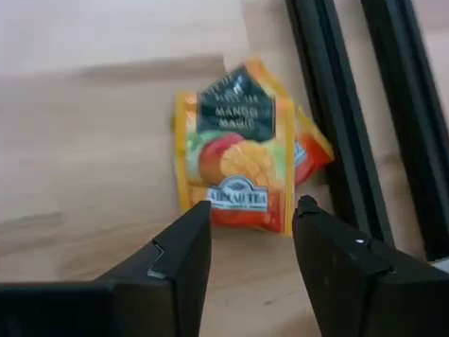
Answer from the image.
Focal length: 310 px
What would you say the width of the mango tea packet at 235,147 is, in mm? Looks like 69 millimetres.
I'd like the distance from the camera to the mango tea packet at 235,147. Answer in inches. Depth: 6.9 inches.
